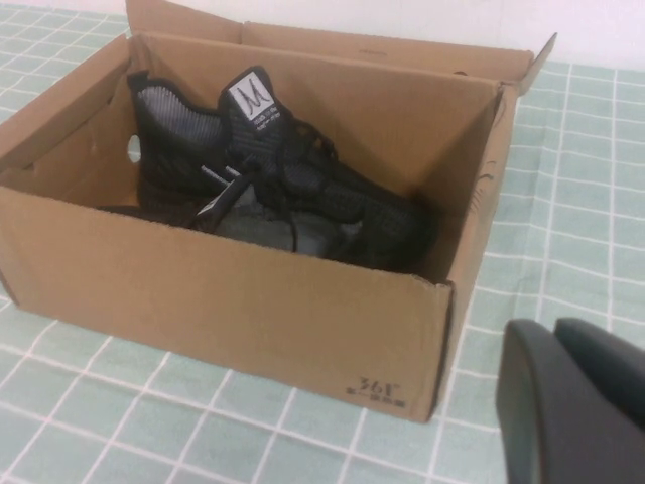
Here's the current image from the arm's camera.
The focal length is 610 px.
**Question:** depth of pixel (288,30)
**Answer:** 67.2 centimetres

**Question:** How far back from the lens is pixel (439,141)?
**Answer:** 47.6 centimetres

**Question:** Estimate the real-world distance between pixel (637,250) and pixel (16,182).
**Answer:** 46.5 centimetres

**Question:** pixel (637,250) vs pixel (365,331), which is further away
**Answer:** pixel (637,250)

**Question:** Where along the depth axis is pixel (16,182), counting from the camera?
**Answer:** 43.4 centimetres

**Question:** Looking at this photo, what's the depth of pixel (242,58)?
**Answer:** 49.7 centimetres

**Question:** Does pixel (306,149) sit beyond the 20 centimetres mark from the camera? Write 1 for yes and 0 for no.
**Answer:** 1

